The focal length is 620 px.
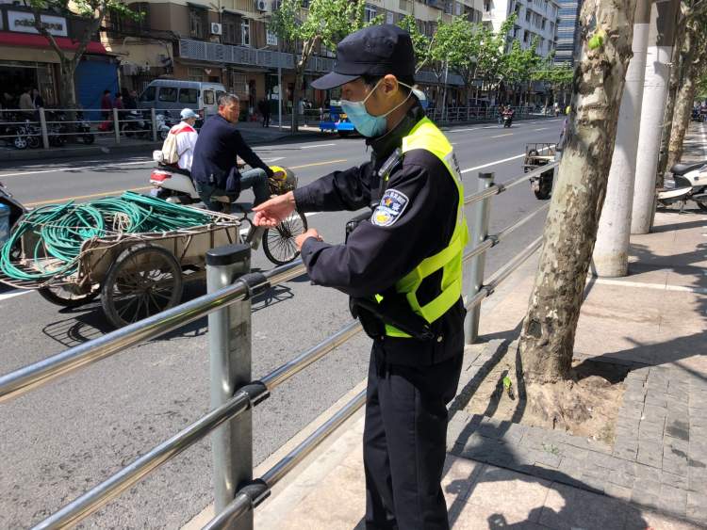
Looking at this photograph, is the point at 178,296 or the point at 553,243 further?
the point at 178,296

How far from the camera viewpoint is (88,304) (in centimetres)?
554

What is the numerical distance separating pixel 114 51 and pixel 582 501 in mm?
35988

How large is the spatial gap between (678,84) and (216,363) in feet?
47.3

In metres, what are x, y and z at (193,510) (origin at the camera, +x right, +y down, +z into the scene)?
(-0.75, 1.15, 2.91)

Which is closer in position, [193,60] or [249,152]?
[249,152]

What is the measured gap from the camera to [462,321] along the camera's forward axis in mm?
2086

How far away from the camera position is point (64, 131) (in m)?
19.5

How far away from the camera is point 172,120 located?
2203 cm

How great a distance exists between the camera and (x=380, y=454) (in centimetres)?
214

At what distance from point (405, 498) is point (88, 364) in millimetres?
1109

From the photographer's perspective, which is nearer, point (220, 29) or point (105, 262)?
point (105, 262)

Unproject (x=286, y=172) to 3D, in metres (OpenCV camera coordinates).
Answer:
(-0.81, -1.12, 7.55)

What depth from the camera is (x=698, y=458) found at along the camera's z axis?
2.99m

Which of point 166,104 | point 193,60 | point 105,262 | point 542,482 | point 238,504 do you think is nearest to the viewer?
point 238,504

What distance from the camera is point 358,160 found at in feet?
55.8

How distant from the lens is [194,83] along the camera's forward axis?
2312 cm

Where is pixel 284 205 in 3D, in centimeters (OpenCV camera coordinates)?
(-25, -22, 230)

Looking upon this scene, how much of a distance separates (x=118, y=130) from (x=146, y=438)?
61.0 feet

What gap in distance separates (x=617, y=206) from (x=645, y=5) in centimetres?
195

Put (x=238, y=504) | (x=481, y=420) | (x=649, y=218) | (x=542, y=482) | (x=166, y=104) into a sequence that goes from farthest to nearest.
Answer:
1. (x=166, y=104)
2. (x=649, y=218)
3. (x=481, y=420)
4. (x=542, y=482)
5. (x=238, y=504)

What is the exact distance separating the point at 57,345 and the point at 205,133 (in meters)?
2.70

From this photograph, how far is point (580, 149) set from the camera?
3.66 m
